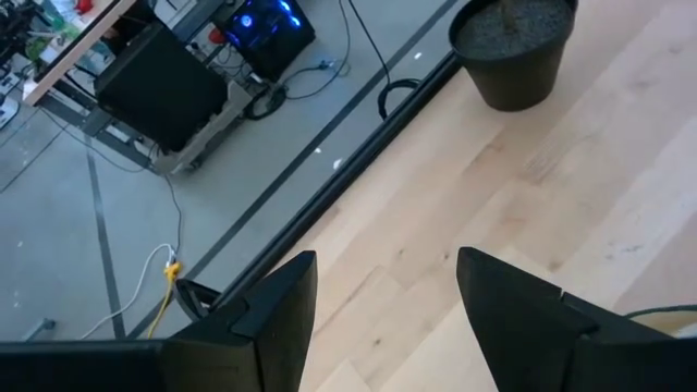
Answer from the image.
The side-to-side move that centers the gripper on the black pot at x=514, y=49 is 15.3 cm right.
